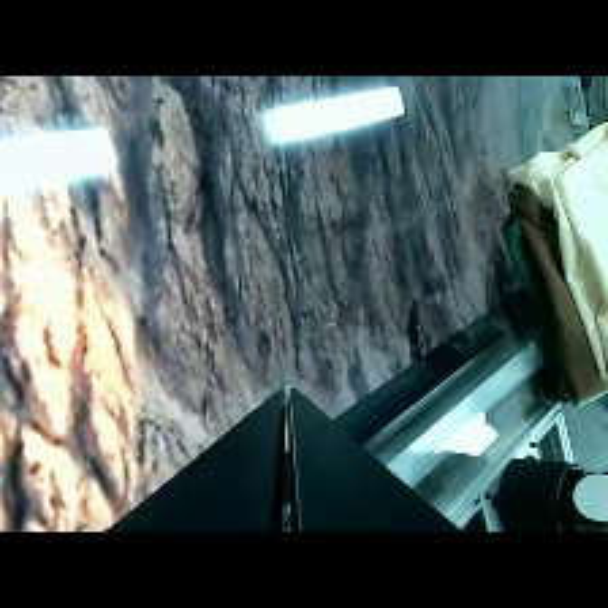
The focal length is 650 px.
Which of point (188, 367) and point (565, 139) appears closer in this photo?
point (188, 367)

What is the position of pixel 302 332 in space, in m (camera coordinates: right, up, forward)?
(0.019, -0.019, 0.656)

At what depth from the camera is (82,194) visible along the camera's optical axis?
0.50m

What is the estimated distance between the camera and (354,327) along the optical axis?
0.71 metres

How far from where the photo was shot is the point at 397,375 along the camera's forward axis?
75.3 cm

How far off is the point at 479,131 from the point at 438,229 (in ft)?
0.60

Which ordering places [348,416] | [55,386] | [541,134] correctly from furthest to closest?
[541,134], [348,416], [55,386]

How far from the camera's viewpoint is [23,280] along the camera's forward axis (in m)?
0.47

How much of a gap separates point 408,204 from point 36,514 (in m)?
0.53

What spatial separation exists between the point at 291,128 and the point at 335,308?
18.9 centimetres

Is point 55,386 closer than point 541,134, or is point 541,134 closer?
point 55,386

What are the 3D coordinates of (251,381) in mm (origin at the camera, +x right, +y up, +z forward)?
(-30, -63, 608)

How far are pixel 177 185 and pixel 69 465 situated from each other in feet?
0.81

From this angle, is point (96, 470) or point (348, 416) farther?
point (348, 416)

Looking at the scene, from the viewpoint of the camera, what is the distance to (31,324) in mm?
469

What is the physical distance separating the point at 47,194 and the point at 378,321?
15.48 inches

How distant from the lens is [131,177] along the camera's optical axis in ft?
1.74

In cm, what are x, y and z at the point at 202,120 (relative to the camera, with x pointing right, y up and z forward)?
(-7.2, 17.3, 58.1)

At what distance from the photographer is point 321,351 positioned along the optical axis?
674 millimetres

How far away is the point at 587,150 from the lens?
0.91 metres

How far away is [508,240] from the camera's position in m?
0.89

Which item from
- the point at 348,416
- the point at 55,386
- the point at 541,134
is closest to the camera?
the point at 55,386

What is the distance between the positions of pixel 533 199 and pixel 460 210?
0.344ft
